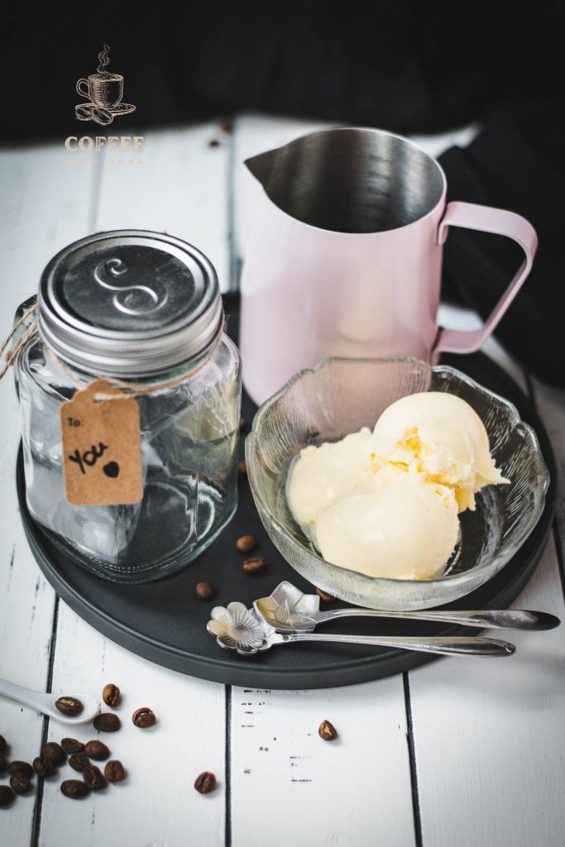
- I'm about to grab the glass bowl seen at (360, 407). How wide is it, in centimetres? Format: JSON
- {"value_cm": 14.6}
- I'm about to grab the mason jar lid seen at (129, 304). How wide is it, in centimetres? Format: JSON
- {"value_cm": 7.7}
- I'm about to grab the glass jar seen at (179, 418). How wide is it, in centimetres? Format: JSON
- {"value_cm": 9.7}
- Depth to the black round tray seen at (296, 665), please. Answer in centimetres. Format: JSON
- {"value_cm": 62.7}
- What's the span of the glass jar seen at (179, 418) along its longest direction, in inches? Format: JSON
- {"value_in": 6.1}
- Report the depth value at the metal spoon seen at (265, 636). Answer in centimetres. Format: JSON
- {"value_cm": 63.1}
